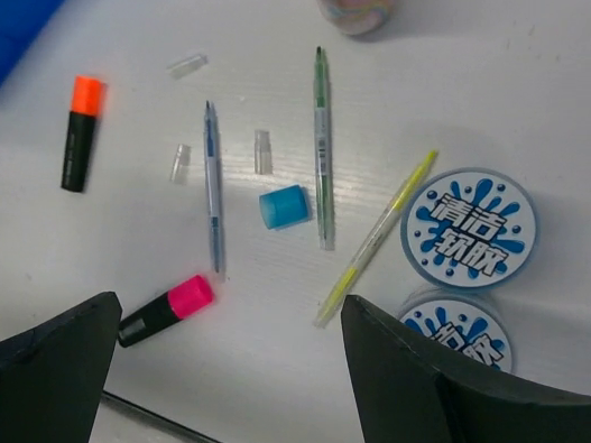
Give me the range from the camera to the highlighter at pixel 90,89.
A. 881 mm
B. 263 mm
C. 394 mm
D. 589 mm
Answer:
C
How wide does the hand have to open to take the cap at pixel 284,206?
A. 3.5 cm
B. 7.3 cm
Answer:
A
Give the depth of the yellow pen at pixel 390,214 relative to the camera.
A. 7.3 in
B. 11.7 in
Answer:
B
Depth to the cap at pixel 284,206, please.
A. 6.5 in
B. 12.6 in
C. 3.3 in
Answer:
B
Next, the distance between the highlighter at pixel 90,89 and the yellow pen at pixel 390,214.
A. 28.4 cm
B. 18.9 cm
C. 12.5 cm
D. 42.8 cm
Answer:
A
